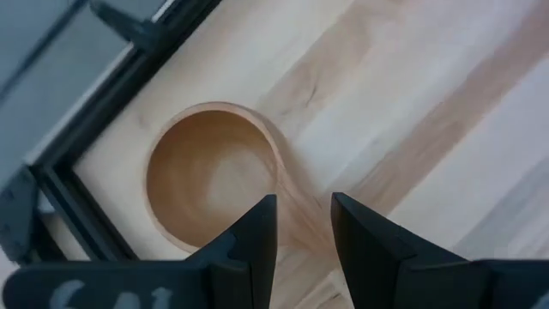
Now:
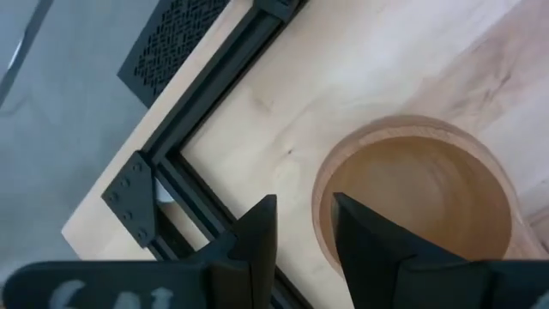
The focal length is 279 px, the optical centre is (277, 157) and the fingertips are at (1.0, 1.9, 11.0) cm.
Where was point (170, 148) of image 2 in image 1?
[58, 161]
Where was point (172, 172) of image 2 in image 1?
[58, 183]
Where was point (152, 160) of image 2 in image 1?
[39, 171]
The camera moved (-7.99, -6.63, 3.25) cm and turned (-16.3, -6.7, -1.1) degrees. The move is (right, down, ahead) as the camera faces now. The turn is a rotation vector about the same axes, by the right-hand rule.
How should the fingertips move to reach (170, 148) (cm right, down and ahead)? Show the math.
In image 1: (58, 161)
Lens distortion: small
With the camera's turn undone = (58, 161) rotated by (16.3, 6.7, 1.1) degrees = (100, 79)
Parallax in x = 100 - 170 = -70 px
Pixels from centre = 100 - 277 = -177 px
Depth = (focal length * move right - pixels from centre * move ahead) / parallax = (279 * (-7.99) - (-177) * 3.25) / (-70) = (-2229.21 - (-575.25)) / (-70) = -1653.96 / (-70) = 23.6 cm
Right of the camera = (x - centre x) * depth / focal length = (170 - 277) * 23.6 / 279 = -9.1 cm
Down from the camera = (y - centre y) * depth / focal length = (148 - 157) * 23.6 / 279 = -0.8 cm
Offset = (right, down, depth) - fingertips = (-9.1, -0.8, 23.6) - (1.0, 1.9, 11.0) = (-10.1, -2.7, 12.6) cm
Between the fingers? no
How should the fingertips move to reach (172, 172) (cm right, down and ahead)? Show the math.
In image 1: (58, 183)
Lens distortion: small
With the camera's turn undone = (58, 183) rotated by (16.3, 6.7, 1.1) degrees = (104, 100)
Parallax in y = 100 - 172 = -72 px
Pixels from centre = 100 - 157 = -57 px
Depth = (focal length * move down - pixels from centre * move ahead) / parallax = (279 * (-6.63) - (-57) * 3.25) / (-72) = (-1849.77 - (-185.25)) / (-72) = -1664.52 / (-72) = 23.1 cm
Right of the camera = (x - centre x) * depth / focal length = (172 - 277) * 23.1 / 279 = -8.7 cm
Down from the camera = (y - centre y) * depth / focal length = (172 - 157) * 23.1 / 279 = 1.2 cm
Offset = (right, down, depth) - fingertips = (-8.7, 1.2, 23.1) - (1.0, 1.9, 11.0) = (-9.7, -0.7, 12.1) cm
Between the fingers? no
